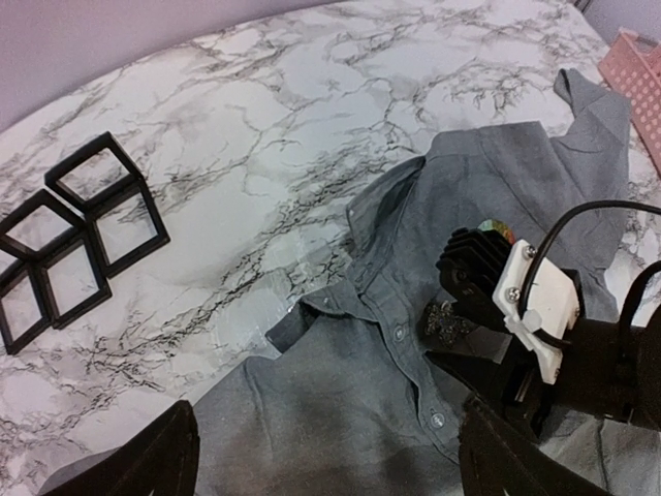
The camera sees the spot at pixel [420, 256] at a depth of 26 cm.
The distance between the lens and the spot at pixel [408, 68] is 36 cm.
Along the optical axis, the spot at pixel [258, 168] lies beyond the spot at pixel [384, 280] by 6 cm.
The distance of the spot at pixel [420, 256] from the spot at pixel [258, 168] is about 16 cm.
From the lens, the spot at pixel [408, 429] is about 24 cm away.
